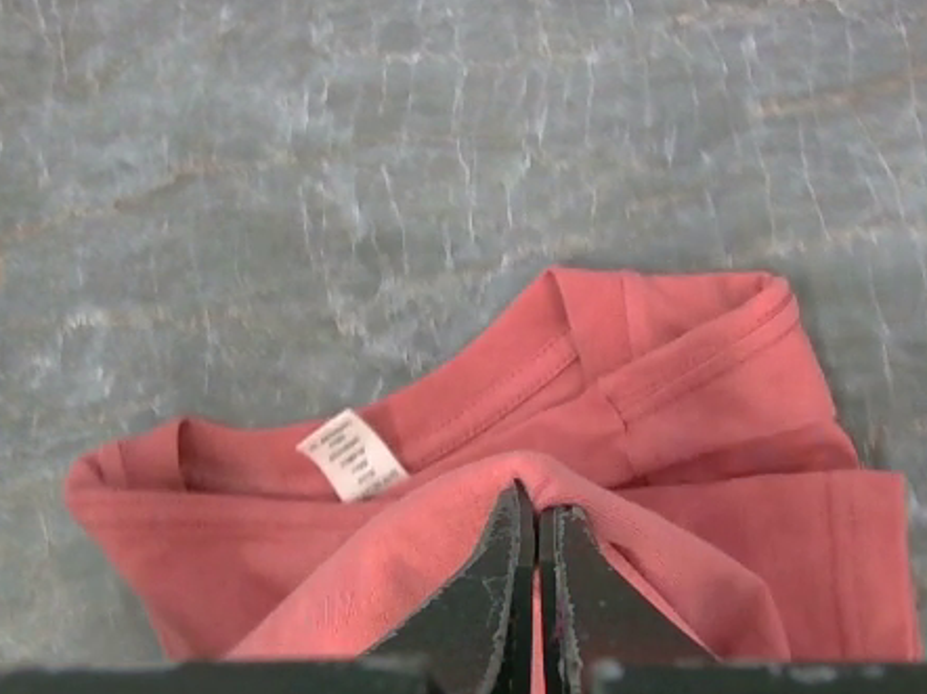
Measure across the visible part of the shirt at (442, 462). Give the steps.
True span ≈ 26.4 cm
Opposite edges: (78, 461), (858, 464)
Span in pixels = √((858 − 78)² + (464 − 461)²) = 780 px
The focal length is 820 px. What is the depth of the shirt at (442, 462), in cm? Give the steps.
Distance from the camera = focal length × true span ÷ span in pixels = 820 × 26.4 ÷ 780 = 27.8 cm
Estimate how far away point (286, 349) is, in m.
0.309
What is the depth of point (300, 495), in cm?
29.3
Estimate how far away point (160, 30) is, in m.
0.337
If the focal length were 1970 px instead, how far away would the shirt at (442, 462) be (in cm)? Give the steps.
Distance from the camera = focal length × true span ÷ span in pixels = 1970 × 26.4 ÷ 780 = 66.7 cm
